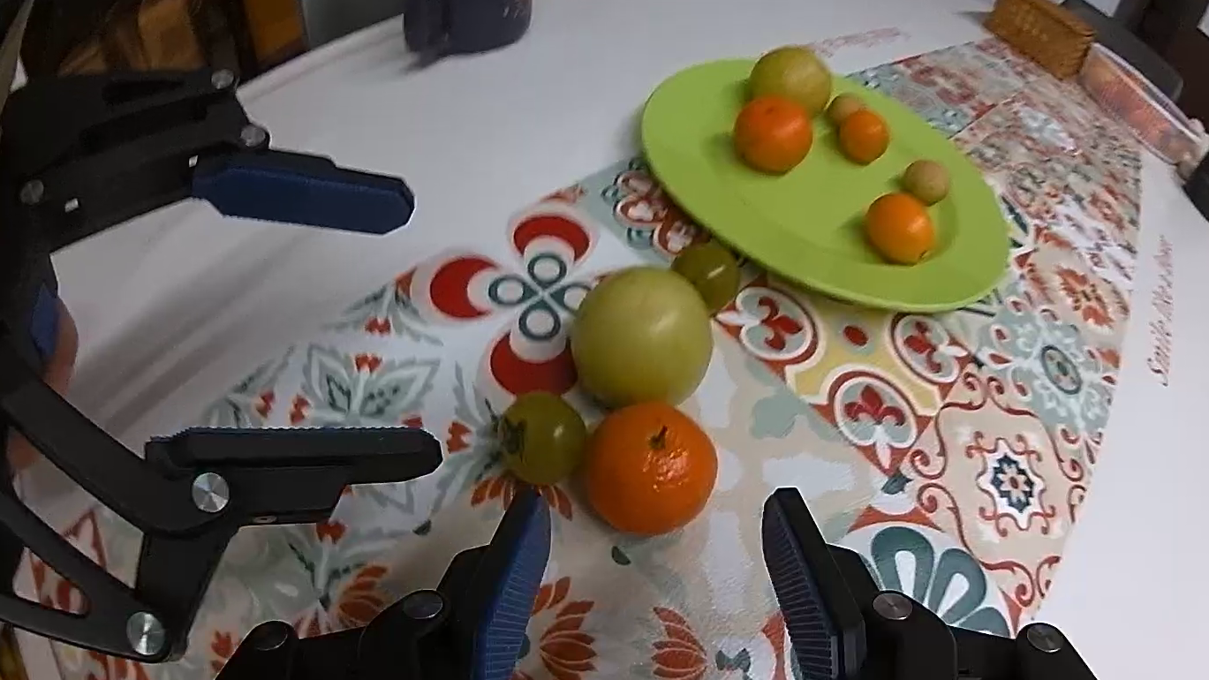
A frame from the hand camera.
(1) will need to grip the round orange tangerine seen at (650,468), how wide is it
[mm]
Solution: 39
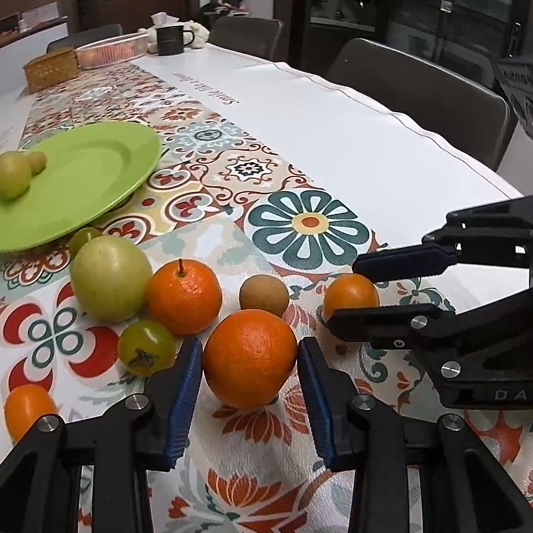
(2) will need to grip the large orange seen at (249,367), how wide is it
[mm]
Solution: 33
